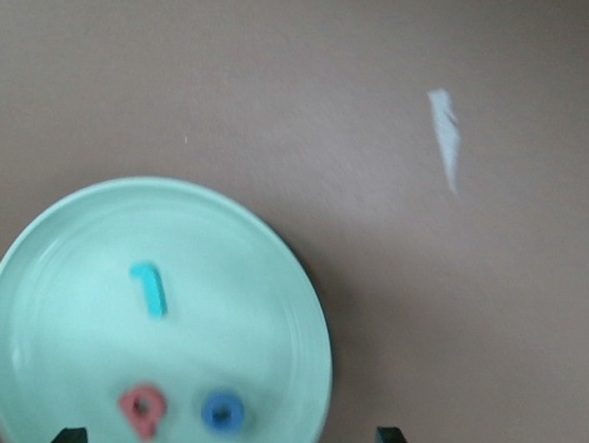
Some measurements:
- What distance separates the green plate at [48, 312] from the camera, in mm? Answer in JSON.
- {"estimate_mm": 272}
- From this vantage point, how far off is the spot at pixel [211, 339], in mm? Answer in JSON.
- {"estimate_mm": 273}
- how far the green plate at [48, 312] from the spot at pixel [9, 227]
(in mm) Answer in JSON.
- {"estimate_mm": 58}
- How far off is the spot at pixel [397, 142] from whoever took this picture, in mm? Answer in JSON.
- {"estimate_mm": 268}
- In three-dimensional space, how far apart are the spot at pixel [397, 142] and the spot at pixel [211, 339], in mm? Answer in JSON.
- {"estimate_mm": 151}
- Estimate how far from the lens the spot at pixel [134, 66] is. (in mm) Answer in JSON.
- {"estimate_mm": 273}
